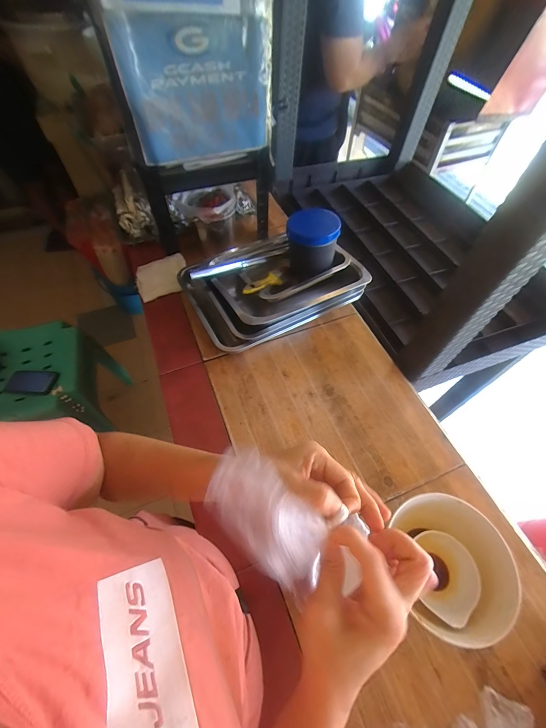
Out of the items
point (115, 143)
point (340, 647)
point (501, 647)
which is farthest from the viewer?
point (115, 143)

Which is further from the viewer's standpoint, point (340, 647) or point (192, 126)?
point (192, 126)

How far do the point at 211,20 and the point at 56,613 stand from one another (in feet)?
2.495

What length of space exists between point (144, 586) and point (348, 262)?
69.0cm

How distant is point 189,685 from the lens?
195mm

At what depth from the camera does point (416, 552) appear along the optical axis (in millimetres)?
238

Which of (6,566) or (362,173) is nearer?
(6,566)

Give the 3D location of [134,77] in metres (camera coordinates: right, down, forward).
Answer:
(-0.237, -0.491, 0.519)

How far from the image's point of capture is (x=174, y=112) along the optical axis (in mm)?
583

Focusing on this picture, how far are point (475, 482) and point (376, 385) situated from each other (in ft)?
0.801

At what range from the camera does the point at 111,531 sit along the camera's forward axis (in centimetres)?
24.2

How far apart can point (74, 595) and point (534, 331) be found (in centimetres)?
97.9

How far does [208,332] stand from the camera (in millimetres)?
699

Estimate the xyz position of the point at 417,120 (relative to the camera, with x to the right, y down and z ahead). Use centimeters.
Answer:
(50.0, -84.5, 105.3)

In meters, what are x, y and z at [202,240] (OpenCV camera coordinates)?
(-0.197, -0.345, 0.846)

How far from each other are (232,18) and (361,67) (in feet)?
2.289

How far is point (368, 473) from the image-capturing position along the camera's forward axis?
1.840 ft

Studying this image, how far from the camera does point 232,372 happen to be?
2.215 feet

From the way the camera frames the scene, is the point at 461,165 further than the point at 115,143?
Yes

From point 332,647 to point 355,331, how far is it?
23.95 inches

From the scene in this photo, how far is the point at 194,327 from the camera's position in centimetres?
72.3

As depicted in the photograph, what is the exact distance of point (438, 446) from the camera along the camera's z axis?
586 mm

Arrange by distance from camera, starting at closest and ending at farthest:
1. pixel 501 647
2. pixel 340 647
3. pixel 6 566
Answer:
pixel 6 566, pixel 340 647, pixel 501 647
